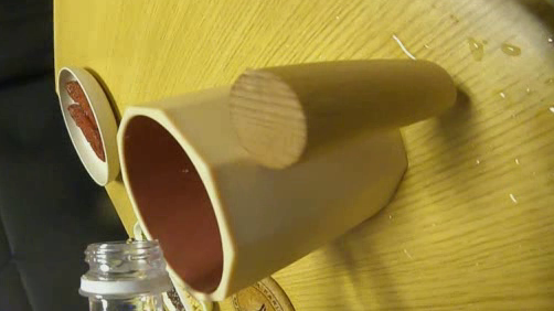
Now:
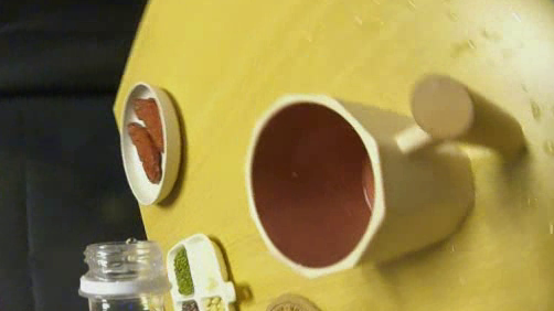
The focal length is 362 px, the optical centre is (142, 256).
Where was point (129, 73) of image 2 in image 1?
[57, 56]
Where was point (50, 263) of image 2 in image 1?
[33, 256]
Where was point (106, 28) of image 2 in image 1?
[25, 13]
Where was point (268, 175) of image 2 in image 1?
[143, 192]
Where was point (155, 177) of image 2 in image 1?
[102, 155]
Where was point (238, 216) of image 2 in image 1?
hidden
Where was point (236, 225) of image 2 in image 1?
hidden
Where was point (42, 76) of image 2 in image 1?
out of view
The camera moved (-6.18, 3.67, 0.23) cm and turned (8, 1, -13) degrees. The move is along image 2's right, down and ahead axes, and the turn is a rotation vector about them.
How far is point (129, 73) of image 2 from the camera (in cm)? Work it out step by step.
Same point in image 1: (57, 56)
Lens distortion: too large to triangulate
Estimated depth: about 75.5 cm
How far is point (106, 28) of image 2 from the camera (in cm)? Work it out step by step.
Same point in image 1: (25, 13)
Lens distortion: too large to triangulate
Estimated depth: about 82.5 cm
